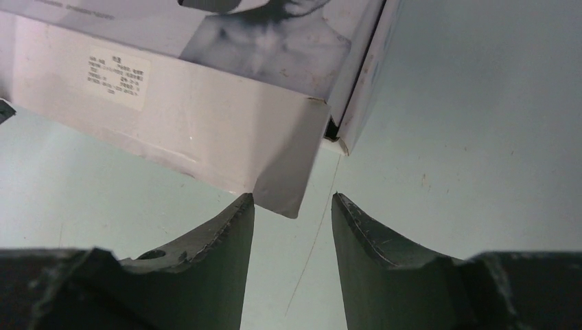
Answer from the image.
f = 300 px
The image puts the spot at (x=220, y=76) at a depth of 6.0 inches.
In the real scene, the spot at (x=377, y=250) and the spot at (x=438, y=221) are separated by 6.3 inches, point to point.
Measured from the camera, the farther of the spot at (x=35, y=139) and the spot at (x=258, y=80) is the spot at (x=35, y=139).
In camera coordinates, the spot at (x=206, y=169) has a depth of 6.2 inches.
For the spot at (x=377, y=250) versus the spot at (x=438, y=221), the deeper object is the spot at (x=438, y=221).
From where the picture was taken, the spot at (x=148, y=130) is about 6.7 inches away.
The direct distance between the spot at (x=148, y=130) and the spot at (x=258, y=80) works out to 2.8 inches.
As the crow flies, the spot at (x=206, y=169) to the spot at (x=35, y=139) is 11.8 inches.
